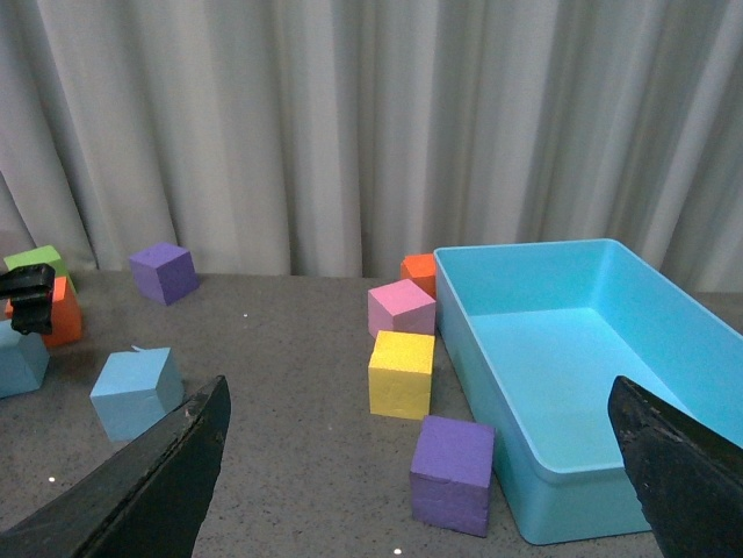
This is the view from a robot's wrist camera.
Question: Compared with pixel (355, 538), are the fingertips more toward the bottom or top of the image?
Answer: Top.

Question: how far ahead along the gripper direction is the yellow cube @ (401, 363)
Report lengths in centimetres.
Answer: 25.6 cm.

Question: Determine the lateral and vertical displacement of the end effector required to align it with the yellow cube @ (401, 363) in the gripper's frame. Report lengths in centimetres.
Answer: 1.8 cm right, 20.5 cm down.

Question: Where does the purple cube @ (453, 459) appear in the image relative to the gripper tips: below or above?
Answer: Below.

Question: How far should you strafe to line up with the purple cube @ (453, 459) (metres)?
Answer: 0.051 m right.

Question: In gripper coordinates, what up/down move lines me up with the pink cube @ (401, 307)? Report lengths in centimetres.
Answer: 20.8 cm down.

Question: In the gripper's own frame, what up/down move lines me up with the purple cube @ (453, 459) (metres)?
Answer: 0.212 m down.

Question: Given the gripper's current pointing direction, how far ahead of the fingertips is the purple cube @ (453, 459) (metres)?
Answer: 0.154 m.

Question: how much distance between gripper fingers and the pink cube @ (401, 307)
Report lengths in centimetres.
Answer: 41.1 cm.

